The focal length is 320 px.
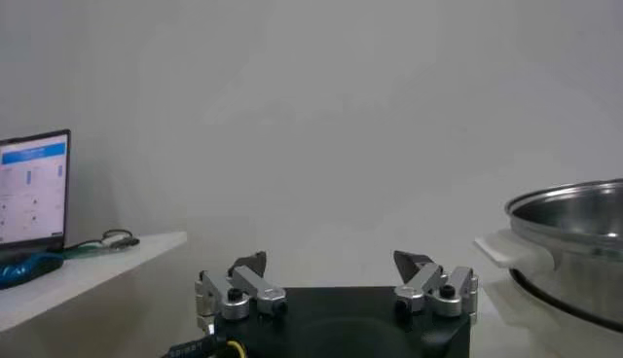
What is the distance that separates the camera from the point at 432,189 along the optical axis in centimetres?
64.9

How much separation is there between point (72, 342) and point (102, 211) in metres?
0.36

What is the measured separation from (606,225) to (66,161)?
94.8 cm

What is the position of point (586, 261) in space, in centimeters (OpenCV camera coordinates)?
(21.4, 6.2, 24.9)

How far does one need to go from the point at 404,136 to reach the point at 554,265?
0.41 m

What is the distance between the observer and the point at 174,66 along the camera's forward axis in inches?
27.96

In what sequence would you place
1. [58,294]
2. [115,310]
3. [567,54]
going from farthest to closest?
[115,310], [567,54], [58,294]

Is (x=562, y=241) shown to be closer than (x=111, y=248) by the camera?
Yes

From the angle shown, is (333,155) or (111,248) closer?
(111,248)

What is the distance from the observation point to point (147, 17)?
2.328 feet

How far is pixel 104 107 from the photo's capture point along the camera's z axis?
746mm

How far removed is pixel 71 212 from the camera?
0.78 m

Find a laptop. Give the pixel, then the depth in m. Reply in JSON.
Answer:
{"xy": [34, 191], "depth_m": 0.684}

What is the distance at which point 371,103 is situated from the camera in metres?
0.65

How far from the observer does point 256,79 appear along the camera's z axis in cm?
68.4

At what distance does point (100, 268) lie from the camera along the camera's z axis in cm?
43.9

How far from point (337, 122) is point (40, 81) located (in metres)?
0.73

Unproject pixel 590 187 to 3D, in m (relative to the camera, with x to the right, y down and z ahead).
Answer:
(0.357, 0.007, 0.409)
